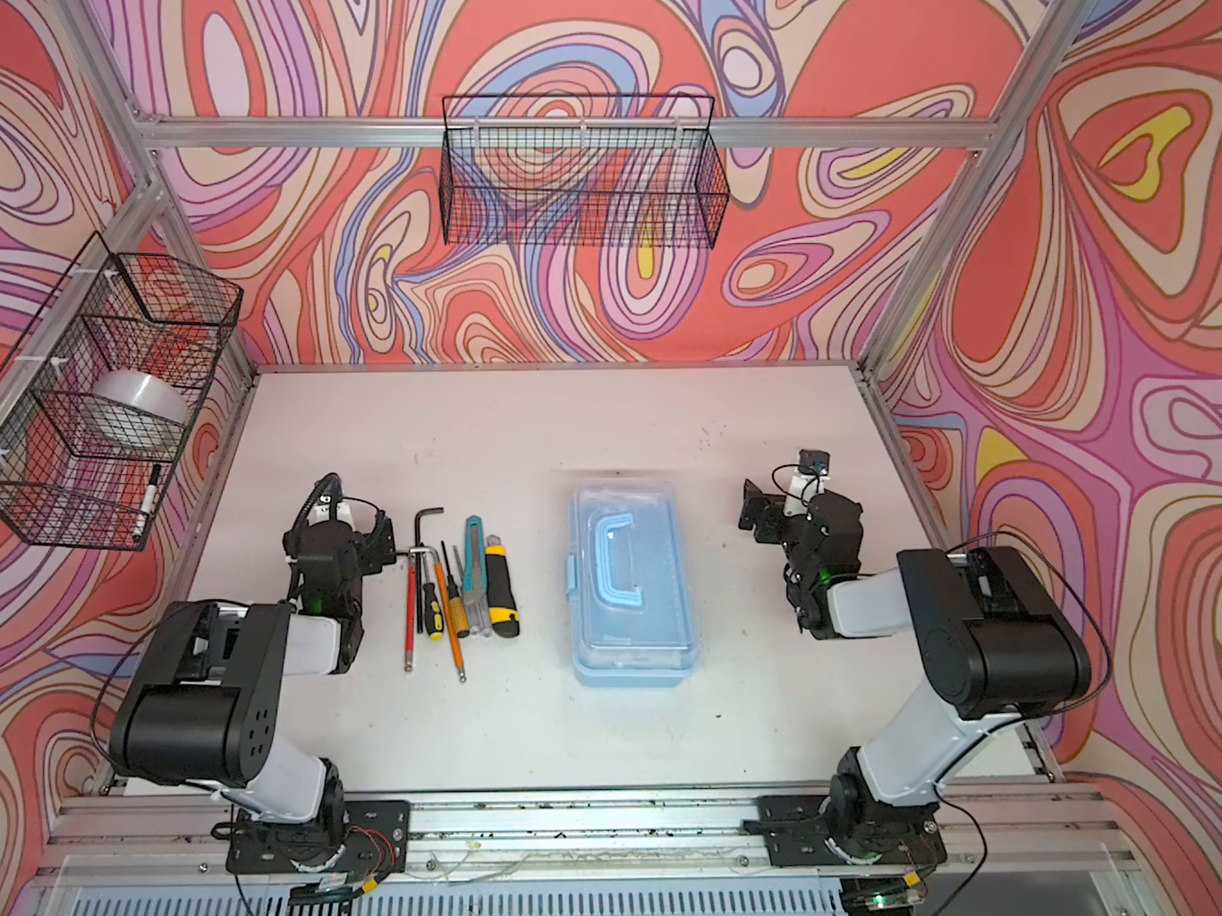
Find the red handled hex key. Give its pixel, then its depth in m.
(411, 585), 0.939 m
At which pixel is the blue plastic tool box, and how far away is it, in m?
(630, 596), 0.811 m
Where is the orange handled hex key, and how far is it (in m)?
(436, 562), 0.972 m
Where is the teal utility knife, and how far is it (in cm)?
(475, 542), 98.4 cm
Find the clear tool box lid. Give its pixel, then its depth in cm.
(629, 587), 81.5 cm
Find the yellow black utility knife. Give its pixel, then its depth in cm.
(502, 608), 91.7 cm
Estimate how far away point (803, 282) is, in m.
1.16
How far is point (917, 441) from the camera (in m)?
1.15
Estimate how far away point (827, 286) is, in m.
1.16
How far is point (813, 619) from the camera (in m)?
0.74
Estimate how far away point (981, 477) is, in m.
0.98
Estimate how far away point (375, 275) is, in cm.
113.1
